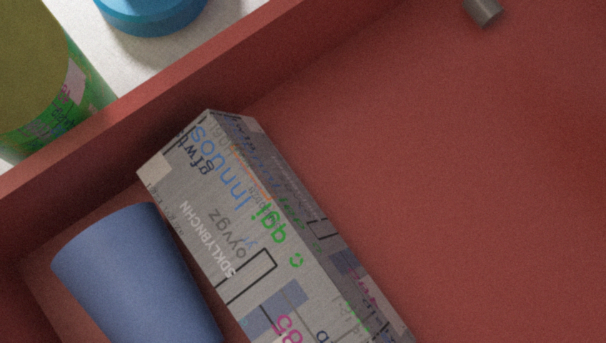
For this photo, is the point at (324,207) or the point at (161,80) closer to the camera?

point at (161,80)

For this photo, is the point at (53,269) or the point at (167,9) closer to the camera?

point at (53,269)

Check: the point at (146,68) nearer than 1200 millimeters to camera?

yes

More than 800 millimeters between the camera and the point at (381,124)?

no

